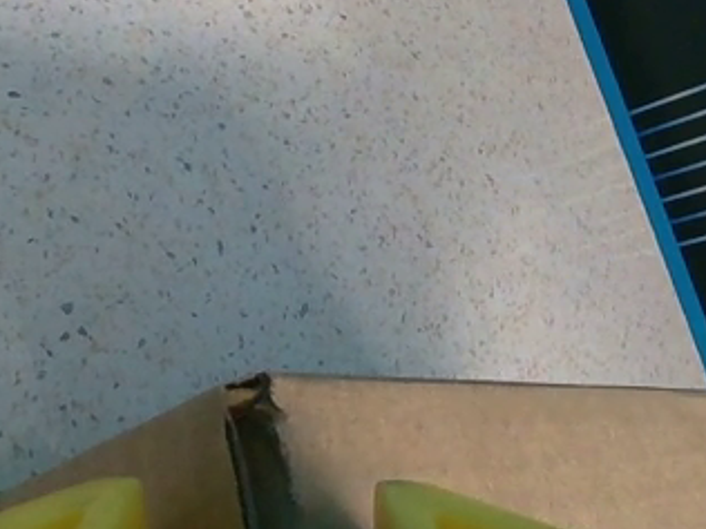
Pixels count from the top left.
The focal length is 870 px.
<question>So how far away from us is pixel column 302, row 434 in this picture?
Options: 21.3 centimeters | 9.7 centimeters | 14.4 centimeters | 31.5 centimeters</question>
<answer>9.7 centimeters</answer>
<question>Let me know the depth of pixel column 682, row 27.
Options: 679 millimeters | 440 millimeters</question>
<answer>679 millimeters</answer>
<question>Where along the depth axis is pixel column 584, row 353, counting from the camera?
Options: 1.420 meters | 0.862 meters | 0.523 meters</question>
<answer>0.523 meters</answer>
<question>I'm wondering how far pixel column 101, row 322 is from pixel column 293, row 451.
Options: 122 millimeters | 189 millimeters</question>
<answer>189 millimeters</answer>
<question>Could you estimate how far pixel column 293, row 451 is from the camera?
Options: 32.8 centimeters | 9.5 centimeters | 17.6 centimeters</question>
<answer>9.5 centimeters</answer>
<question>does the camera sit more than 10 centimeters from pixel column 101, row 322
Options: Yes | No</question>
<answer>Yes</answer>
